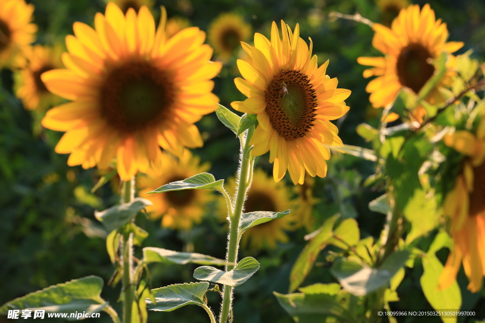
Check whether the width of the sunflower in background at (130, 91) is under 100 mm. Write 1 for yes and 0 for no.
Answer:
0
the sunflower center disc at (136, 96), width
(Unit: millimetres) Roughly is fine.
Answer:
70 mm.
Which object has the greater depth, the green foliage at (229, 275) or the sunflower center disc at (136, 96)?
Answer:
The sunflower center disc.
